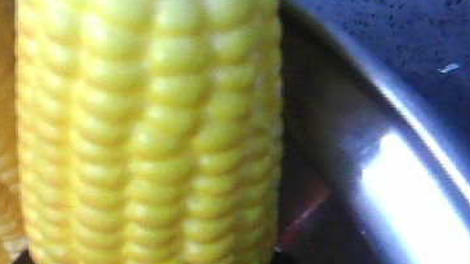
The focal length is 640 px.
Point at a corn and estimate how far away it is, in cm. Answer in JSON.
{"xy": [149, 39], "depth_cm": 7.4}
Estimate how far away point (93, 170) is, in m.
0.084
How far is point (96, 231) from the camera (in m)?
0.089
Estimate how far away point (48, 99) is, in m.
0.082
